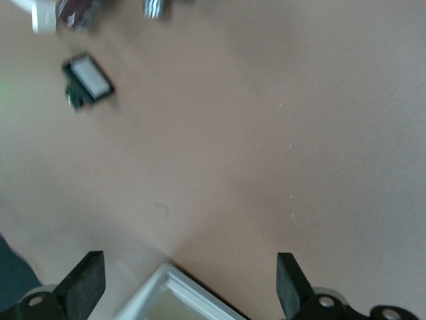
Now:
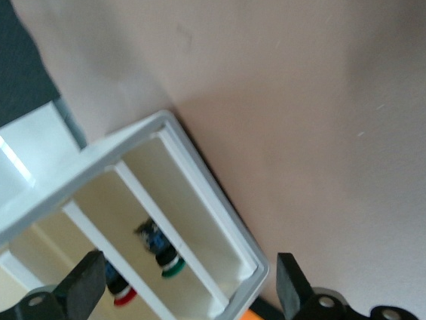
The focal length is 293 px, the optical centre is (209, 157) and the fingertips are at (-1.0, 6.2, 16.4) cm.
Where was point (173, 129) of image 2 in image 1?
[177, 276]
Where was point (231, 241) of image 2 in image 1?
out of view
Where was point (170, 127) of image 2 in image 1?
[173, 276]
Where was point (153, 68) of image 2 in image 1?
[145, 237]
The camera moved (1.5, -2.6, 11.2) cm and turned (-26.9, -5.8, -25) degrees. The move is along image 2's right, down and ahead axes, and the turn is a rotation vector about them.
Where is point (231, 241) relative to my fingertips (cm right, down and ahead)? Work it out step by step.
In image 1: out of view, so can't triangulate
Depth by eye ~ 41.2 cm
Right of the camera = (x - centre x) * depth / focal length = (231 - 209) * 41.2 / 293 = 3.1 cm
Down from the camera = (y - centre y) * depth / focal length = (241 - 157) * 41.2 / 293 = 11.8 cm
From the fingertips = (right, down, depth) - fingertips = (3.1, 11.8, 41.2) - (-1.0, 6.2, 16.4) = (4.1, 5.6, 24.8) cm
If I closed now, would that point be between the fingertips? no
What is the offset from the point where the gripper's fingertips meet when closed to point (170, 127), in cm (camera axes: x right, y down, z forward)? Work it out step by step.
In image 1: (173, 276)
Lens distortion: small
Corrected for the turn = (173, 276) rotated by (26.9, 5.8, 25) degrees = (189, 118)
Parallax in x = 189 - 170 = 19 px
Pixels from centre = 189 - 209 = -20 px
Depth = (focal length * move right - pixels from centre * move ahead) / parallax = (293 * 1.5 - (-20) * 11.2) / 19 = (439.5 - (-224)) / 19 = 663.5 / 19 = 34.9 cm
Right of the camera = (x - centre x) * depth / focal length = (170 - 209) * 34.9 / 293 = -4.6 cm
Down from the camera = (y - centre y) * depth / focal length = (127 - 157) * 34.9 / 293 = -3.6 cm
From the fingertips = (right, down, depth) - fingertips = (-4.6, -3.6, 34.9) - (-1.0, 6.2, 16.4) = (-3.6, -9.8, 18.5) cm
If I closed now, would that point be between the fingertips? no
